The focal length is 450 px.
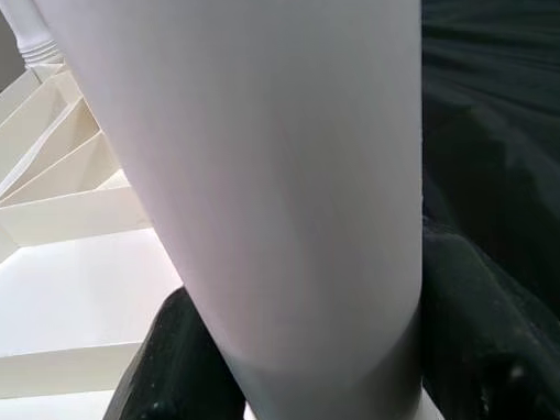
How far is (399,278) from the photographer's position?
2.33 inches

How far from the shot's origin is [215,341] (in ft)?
0.212

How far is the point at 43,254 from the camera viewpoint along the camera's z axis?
0.289 m

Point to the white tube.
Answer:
(254,181)

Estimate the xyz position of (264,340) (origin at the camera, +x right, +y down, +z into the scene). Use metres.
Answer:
(-0.002, 0.017, 0.058)

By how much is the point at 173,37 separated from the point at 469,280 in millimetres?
50

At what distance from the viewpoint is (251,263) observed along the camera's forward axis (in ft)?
0.175

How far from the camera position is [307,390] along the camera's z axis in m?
0.063

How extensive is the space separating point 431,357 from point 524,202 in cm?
24.1

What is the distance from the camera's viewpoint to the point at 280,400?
0.215 ft

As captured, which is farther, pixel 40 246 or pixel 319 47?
pixel 40 246

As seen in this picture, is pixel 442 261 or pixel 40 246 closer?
pixel 442 261

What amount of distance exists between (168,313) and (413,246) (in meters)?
0.038

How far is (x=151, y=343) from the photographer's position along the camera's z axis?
0.065 meters

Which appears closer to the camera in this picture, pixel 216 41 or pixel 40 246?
pixel 216 41

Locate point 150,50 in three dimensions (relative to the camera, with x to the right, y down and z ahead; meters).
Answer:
(-0.015, -0.018, 0.050)

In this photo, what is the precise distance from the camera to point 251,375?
6.4 cm
